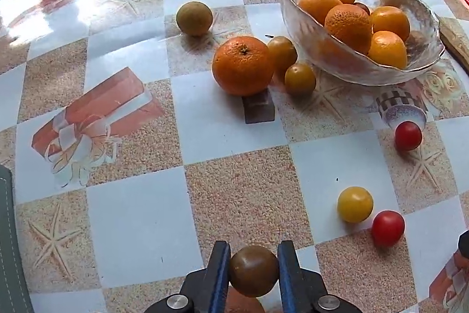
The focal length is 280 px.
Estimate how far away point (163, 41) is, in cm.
18.2
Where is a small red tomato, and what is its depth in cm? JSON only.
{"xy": [387, 226], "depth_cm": 15.0}
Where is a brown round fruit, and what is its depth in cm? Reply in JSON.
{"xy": [255, 264], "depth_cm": 10.2}
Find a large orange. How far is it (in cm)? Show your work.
Position in the image: (242, 67)
Edges: (213, 75), (270, 57)
Apparent size = √((270 - 213)² + (75 - 57)²) = 60 px
True size ≈ 3.5 cm
Depth = focal length · true size / apparent size = 280 · 3.5 / 60 = 16.3 cm
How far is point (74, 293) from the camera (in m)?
0.14
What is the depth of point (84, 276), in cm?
14.0
